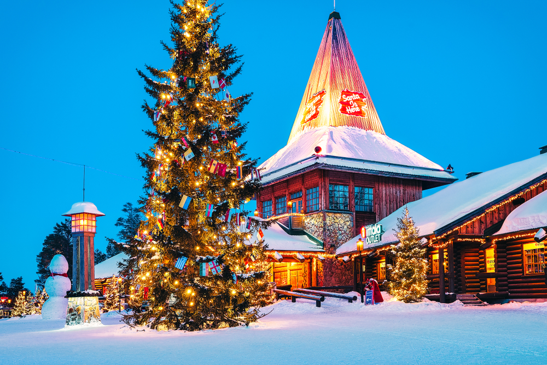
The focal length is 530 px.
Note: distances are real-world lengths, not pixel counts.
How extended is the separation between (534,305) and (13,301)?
3911 centimetres

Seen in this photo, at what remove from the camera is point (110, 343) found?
429 inches

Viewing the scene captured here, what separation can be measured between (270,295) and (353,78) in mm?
17219

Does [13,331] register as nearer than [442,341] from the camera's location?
No

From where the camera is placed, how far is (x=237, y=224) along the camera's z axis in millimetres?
13906

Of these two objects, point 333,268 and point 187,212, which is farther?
point 333,268

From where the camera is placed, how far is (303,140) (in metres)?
33.1

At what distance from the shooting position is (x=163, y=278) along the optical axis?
42.2ft

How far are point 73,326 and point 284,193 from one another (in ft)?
62.4

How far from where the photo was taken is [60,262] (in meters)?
23.2

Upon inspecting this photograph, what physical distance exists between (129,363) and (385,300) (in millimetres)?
16950

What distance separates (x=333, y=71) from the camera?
3406cm

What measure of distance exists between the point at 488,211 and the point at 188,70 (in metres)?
14.1

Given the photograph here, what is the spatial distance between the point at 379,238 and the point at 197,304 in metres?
14.3

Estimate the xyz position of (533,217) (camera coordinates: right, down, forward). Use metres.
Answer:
(9.82, 1.32, 20.02)

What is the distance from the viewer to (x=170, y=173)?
13.7 meters

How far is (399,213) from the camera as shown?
29984 millimetres

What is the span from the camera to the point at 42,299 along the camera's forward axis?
2867 cm

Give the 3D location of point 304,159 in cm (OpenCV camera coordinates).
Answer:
(170, -127, 2923)

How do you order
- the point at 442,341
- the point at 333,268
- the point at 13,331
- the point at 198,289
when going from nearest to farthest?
1. the point at 442,341
2. the point at 198,289
3. the point at 13,331
4. the point at 333,268

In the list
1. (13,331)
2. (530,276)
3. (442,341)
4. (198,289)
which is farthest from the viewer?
(530,276)

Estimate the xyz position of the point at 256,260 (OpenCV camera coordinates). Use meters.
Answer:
(-0.50, 2.26, 15.34)

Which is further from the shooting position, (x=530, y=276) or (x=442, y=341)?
(x=530, y=276)
